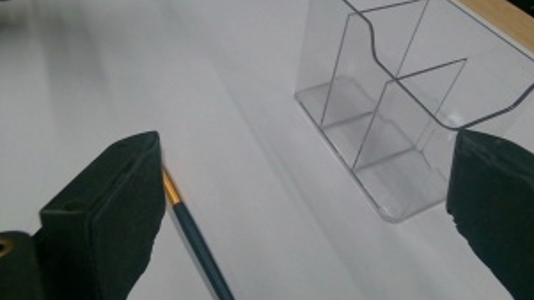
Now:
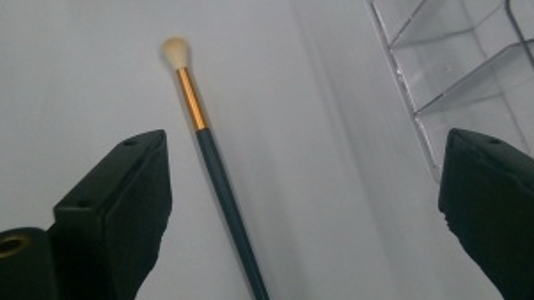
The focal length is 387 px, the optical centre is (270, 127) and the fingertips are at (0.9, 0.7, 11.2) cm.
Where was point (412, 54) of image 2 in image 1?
[339, 132]
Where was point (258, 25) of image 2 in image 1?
[213, 125]
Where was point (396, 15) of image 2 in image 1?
[318, 105]
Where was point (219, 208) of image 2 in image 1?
[195, 261]
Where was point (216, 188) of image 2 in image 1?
[193, 246]
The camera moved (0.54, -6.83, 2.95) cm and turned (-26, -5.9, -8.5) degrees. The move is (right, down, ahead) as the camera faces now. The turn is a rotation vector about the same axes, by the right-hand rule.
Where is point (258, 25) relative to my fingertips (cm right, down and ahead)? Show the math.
In image 1: (213, 125)
Lens distortion: small
Without the rotation = (213, 125) rotated by (26, 5.9, 8.5) degrees = (265, -69)
Disparity in y = -69 − 25 = -94 px
Pixels from centre = -69 − 127 = -196 px
Depth = (focal length × move down − pixels from centre × move ahead) ÷ disparity = (387 × (-6.83) − (-196) × 2.95) ÷ (-94) = (-2643.21 − (-578.2)) ÷ (-94) = -2065.01 ÷ (-94) = 22.0 cm
Right of the camera = (x − centre x) × depth ÷ focal length = (258 − 270) × 22.0 ÷ 387 = -0.7 cm
Down from the camera = (y − centre y) × depth ÷ focal length = (25 − 127) × 22.0 ÷ 387 = -5.8 cm
From the fingertips = (right, down, depth) − fingertips = (-0.7, -5.8, 22.0) − (0.9, 0.7, 11.2) = (-1.6, -6.5, 10.8) cm
Between the fingers? no
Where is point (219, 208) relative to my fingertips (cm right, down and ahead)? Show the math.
In image 1: (195, 261)
Lens distortion: small
Without the rotation = (195, 261) rotated by (26, 5.9, 8.5) degrees = (233, 71)
Disparity in y = 71 − 208 = -137 px
Pixels from centre = 71 − 127 = -56 px
Depth = (focal length × move down − pixels from centre × move ahead) ÷ disparity = (387 × (-6.83) − (-56) × 2.95) ÷ (-137) = (-2643.21 − (-165.2)) ÷ (-137) = -2478.01 ÷ (-137) = 18.1 cm
Right of the camera = (x − centre x) × depth ÷ focal length = (219 − 270) × 18.1 ÷ 387 = -2.4 cm
Down from the camera = (y − centre y) × depth ÷ focal length = (208 − 127) × 18.1 ÷ 387 = 3.8 cm
From the fingertips = (right, down, depth) − fingertips = (-2.4, 3.8, 18.1) − (0.9, 0.7, 11.2) = (-3.3, 3.1, 6.9) cm
Between the fingers? no
